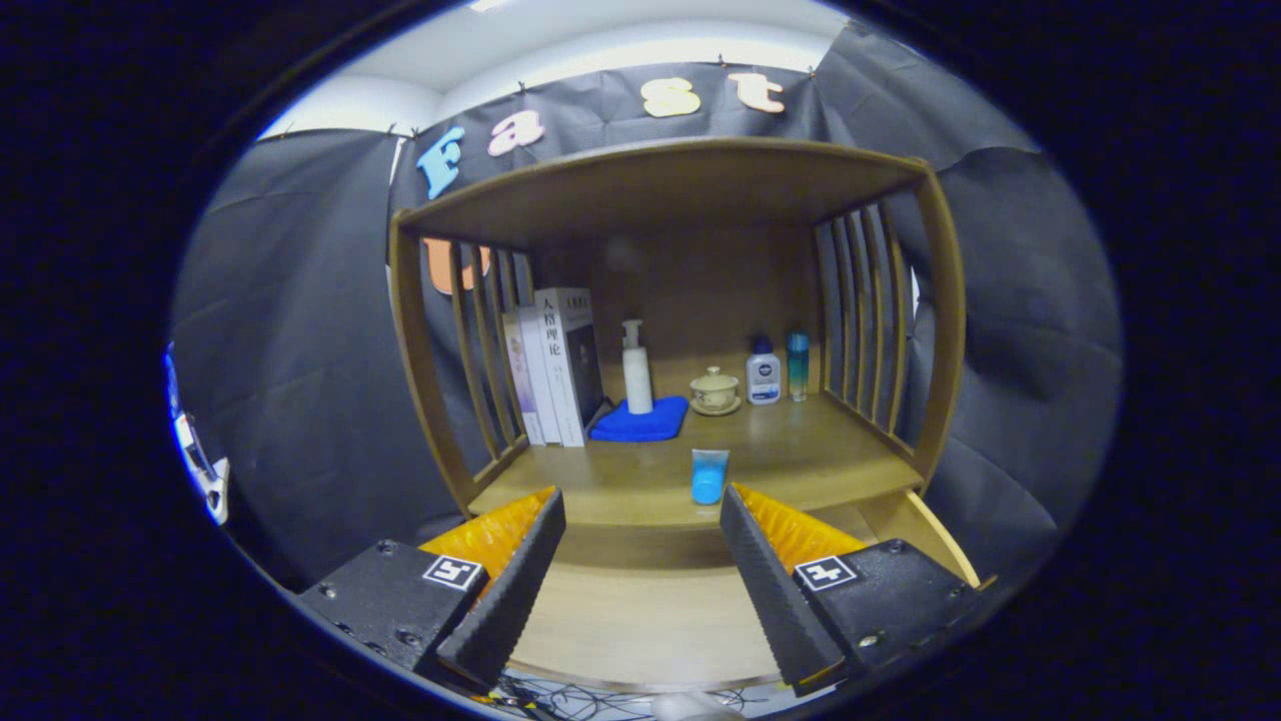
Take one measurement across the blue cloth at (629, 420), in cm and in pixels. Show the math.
Real size ≈ 13.4 cm
Endpoints: (598, 423), (682, 417)
Size in the image = √((682 − 598)² + (423 − 417)²) = 84 px
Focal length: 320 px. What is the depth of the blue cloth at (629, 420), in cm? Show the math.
Distance = focal length × real size / size in the image = 320 × 13.4 / 84 = 51.0 cm
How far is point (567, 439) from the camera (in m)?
0.470
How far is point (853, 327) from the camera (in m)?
0.428
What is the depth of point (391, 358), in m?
0.897
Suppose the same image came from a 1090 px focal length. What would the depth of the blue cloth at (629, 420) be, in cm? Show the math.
Distance = focal length × real size / size in the image = 1090 × 13.4 / 84 = 173.9 cm
